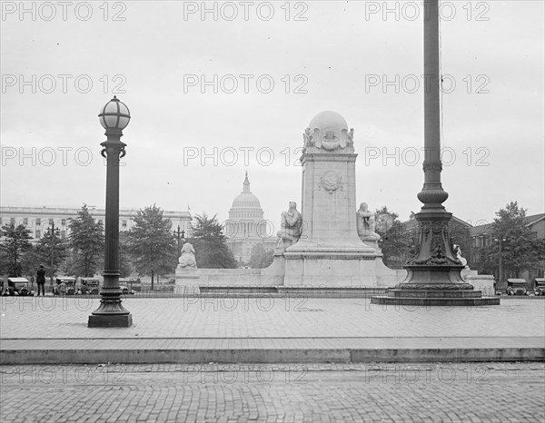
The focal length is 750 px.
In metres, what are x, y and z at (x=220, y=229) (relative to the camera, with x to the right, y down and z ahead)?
(-4.60, 1.56, 66.38)

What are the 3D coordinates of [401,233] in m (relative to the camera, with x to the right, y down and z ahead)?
(11.59, 1.99, 67.44)

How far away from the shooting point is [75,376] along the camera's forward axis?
9898 millimetres

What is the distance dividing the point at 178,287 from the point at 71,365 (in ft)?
83.7

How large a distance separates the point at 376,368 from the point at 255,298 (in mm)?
19118

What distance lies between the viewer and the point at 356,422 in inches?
288

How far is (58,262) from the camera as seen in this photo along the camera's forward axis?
2566 inches

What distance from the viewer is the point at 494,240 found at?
65875 millimetres

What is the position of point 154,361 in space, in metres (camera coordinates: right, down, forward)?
(-1.71, 2.18, 10.94)

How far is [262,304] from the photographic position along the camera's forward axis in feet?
80.5

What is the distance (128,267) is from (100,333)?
186 feet

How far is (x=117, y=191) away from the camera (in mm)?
15281

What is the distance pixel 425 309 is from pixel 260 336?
851 centimetres

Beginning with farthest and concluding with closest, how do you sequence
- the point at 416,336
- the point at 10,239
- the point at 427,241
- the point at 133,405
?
the point at 10,239, the point at 427,241, the point at 416,336, the point at 133,405

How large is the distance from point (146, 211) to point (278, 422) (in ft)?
184

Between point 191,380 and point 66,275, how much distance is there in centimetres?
6518

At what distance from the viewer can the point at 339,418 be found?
24.5 feet

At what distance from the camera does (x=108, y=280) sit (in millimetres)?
15188

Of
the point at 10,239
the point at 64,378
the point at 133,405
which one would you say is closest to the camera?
the point at 133,405

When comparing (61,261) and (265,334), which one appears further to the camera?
(61,261)

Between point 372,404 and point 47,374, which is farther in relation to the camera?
point 47,374

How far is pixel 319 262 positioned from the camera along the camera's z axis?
36531 mm
